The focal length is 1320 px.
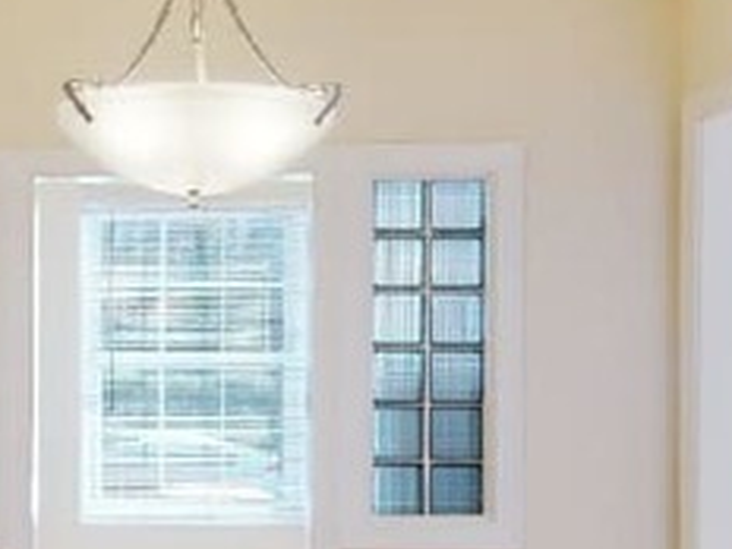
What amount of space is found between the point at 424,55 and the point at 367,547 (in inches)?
50.5

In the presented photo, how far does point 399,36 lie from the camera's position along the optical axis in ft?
11.6

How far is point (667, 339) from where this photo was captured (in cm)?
354

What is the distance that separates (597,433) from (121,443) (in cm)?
267

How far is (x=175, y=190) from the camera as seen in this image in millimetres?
2258

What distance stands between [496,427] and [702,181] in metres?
0.79

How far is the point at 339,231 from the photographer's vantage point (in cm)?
347

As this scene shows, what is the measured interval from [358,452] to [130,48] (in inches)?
47.0

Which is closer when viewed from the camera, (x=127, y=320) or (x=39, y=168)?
(x=39, y=168)

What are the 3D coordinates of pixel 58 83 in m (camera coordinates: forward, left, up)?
(3.41, 0.79, 0.49)

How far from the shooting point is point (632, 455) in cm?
352

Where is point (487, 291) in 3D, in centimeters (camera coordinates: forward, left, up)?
(353, -31, -5)

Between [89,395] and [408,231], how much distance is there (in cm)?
248

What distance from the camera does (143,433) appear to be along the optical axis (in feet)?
18.4

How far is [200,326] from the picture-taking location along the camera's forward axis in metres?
5.65

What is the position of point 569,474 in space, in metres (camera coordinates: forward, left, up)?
(3.50, -0.52, -0.52)

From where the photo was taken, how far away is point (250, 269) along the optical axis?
5.69 m

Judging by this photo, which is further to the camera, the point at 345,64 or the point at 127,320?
the point at 127,320

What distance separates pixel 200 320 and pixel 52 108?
2.35 m

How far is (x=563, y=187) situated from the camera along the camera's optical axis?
11.6 feet
